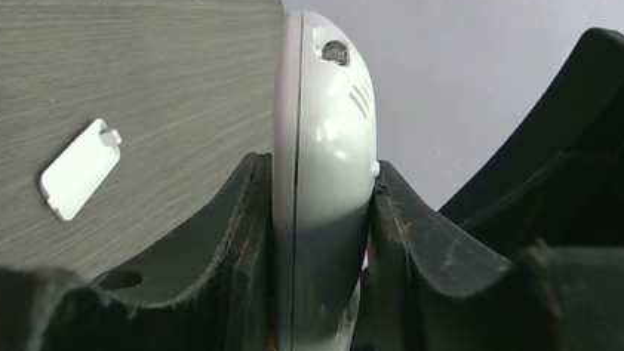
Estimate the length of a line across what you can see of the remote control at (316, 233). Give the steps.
Real size ≈ 1.8 cm
Endpoints: (273, 231), (366, 236)
Size in pixels = √((366 − 273)² + (236 − 231)²) = 93 px
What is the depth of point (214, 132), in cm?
45.5
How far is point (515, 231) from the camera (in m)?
0.166
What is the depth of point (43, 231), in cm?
26.5
